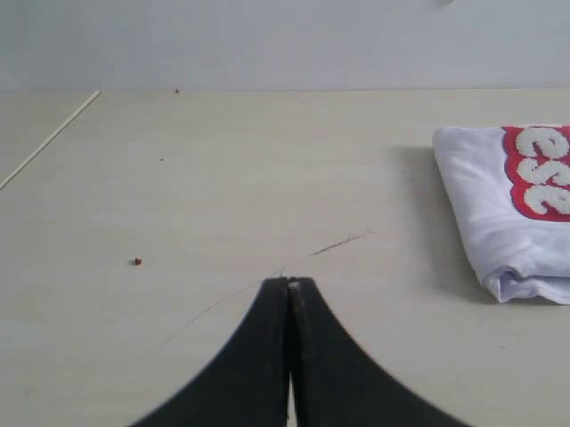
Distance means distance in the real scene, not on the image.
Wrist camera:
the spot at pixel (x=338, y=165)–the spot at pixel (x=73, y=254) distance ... 27.8 centimeters
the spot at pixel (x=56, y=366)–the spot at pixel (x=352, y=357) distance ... 28.8 centimeters
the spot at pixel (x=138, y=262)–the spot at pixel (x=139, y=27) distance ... 38.9 centimeters
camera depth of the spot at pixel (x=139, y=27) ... 61.9 centimeters
